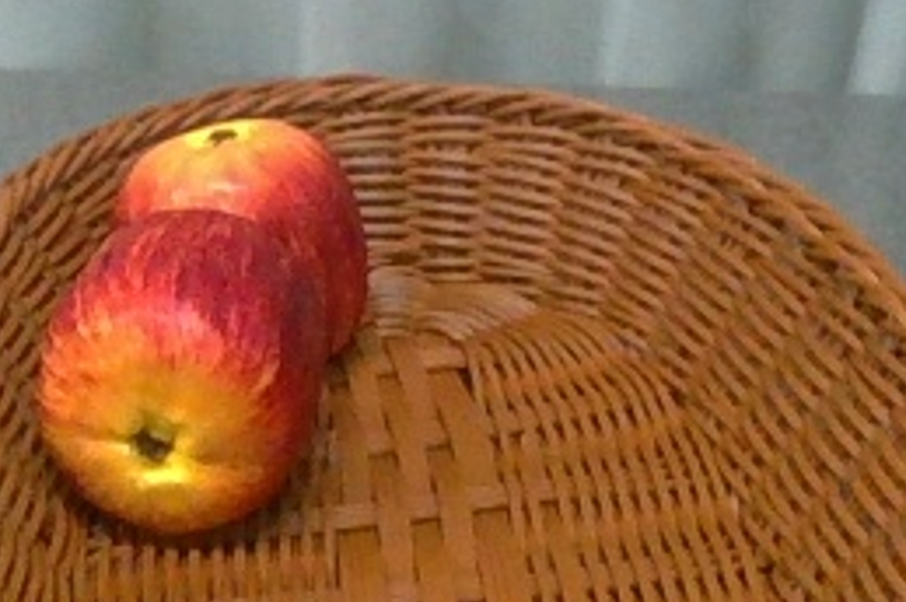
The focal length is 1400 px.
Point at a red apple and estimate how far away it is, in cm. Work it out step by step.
Pixel: (267, 173)
Opposite edges: (161, 144), (364, 268)
Size in pixels = √((364 − 161)² + (268 − 144)²) = 238 px
Actual size ≈ 6.3 cm
Distance from the camera = focal length × actual size ÷ size in pixels = 1400 × 6.3 ÷ 238 = 37.1 cm
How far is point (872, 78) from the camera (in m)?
0.660
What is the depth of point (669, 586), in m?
0.319
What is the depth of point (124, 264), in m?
0.313
